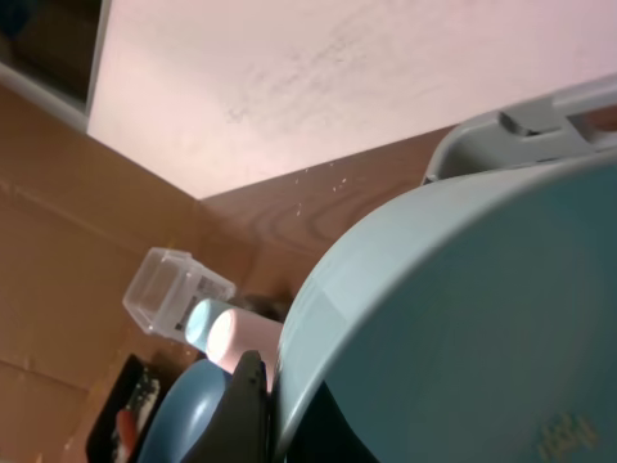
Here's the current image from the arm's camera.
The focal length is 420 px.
pixel column 79, row 112 range from camera (cm) = 108.1
the plain pinkish-white wall at column 361, row 77 range from camera (cm) = 43.3
pixel column 188, row 211 range from camera (cm) = 123.4
pixel column 52, row 219 range from camera (cm) = 104.7
pixel column 58, row 180 range from camera (cm) = 105.5
